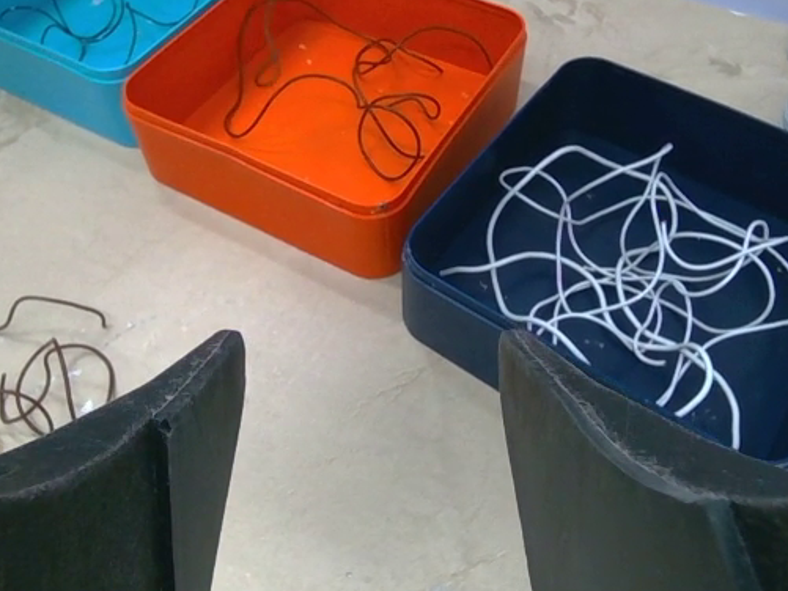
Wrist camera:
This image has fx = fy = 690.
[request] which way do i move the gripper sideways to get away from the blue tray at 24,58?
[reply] right
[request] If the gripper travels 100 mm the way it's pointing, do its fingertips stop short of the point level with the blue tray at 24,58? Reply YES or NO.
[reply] YES
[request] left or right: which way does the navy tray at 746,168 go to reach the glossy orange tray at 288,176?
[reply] left
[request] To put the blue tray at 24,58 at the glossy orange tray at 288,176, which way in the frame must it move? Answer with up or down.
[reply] down
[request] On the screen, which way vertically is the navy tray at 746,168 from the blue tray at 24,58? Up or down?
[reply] down
